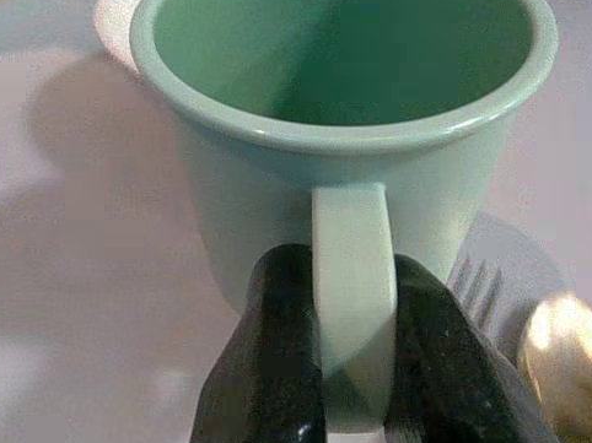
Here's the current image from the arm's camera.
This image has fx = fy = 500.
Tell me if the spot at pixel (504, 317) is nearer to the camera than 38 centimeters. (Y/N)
Y.

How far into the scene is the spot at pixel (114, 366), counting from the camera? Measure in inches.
6.2 inches.

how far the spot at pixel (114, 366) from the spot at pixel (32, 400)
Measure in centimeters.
2.5 centimeters.

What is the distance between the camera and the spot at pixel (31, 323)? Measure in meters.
0.166 meters.

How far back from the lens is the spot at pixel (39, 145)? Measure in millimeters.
226 millimeters.

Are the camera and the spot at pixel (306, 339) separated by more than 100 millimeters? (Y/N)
N.

